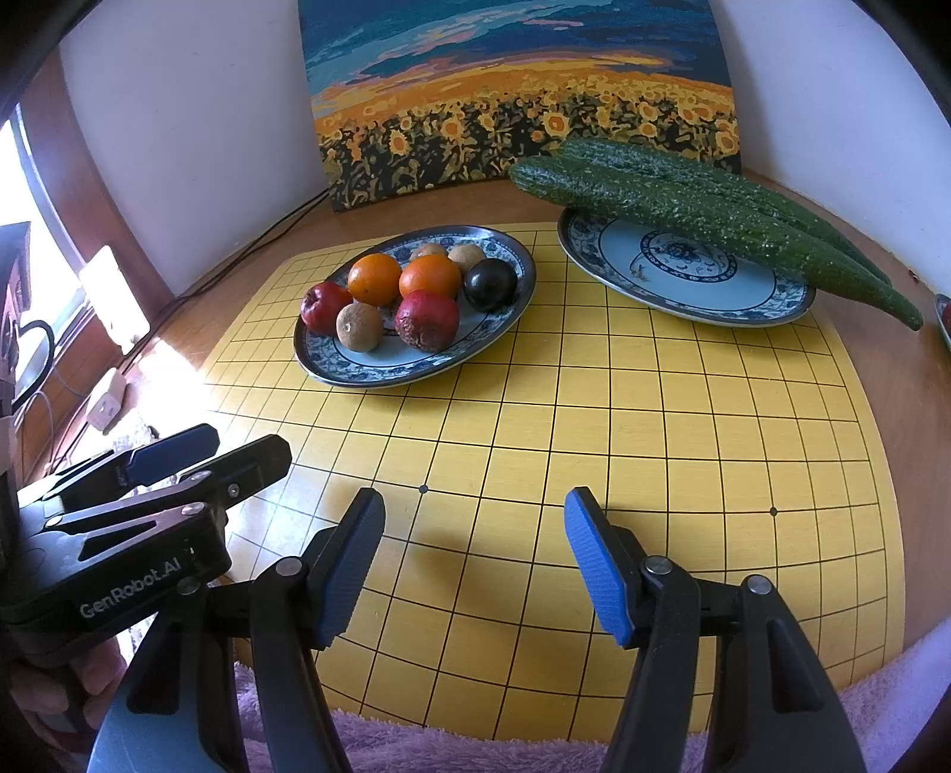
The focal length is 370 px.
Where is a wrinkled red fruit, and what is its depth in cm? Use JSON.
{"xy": [427, 320], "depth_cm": 16.2}
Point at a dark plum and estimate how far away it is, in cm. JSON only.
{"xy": [490, 283], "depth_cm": 17.5}
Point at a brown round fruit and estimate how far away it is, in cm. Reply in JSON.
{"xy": [359, 326], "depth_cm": 17.6}
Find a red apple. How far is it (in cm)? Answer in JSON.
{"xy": [324, 306], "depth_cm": 18.6}
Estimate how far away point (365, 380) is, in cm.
16.9
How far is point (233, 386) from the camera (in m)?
0.213
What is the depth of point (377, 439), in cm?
16.1
